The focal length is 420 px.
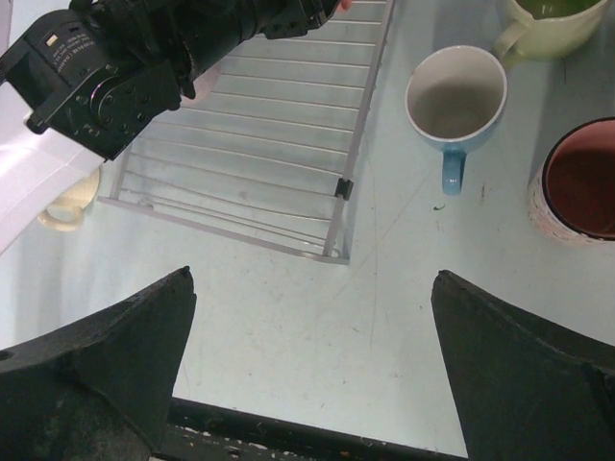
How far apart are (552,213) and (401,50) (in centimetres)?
26.5

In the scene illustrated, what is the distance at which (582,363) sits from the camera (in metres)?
0.069

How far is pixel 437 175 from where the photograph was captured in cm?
44.0

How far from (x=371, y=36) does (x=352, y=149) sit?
0.165m

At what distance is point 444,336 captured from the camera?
134mm

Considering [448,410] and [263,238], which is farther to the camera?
[263,238]

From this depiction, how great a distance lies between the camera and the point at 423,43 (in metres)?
0.456

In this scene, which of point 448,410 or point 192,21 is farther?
point 448,410

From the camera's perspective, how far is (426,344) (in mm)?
431

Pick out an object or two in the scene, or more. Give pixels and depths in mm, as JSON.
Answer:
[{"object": "blue mug", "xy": [455, 96], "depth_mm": 403}, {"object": "speckled mug", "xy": [613, 178], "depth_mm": 357}, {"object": "scuffed pale table", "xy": [406, 317], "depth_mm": 441}]

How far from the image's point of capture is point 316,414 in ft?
1.547

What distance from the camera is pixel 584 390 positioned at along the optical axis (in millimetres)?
65

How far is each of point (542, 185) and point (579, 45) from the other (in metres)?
0.180

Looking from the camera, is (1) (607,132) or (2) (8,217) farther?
(1) (607,132)

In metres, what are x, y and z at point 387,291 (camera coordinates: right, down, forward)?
(0.088, 0.067, 0.451)

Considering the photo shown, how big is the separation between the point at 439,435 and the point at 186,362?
12.61 inches

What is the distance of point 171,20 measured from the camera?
0.825ft

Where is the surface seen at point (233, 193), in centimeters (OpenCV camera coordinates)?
(-9.6, -4.7, 53.6)
